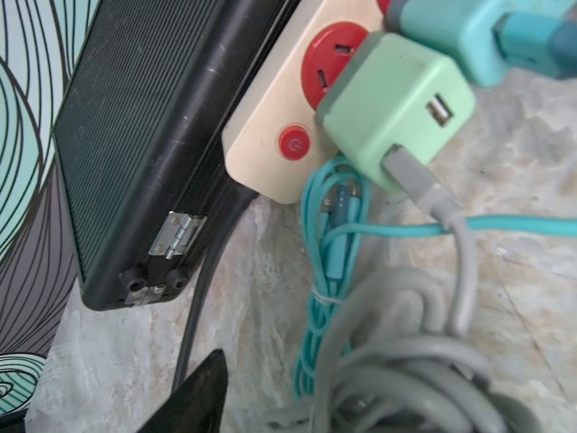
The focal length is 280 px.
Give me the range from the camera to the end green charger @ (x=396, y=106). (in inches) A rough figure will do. 3 inches, roughly.
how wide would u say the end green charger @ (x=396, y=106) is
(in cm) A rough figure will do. 4 centimetres or so.
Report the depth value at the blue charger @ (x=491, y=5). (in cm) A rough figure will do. Looks like 8 centimetres.
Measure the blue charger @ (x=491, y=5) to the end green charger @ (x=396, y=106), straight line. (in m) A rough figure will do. Straight line: 0.03 metres.
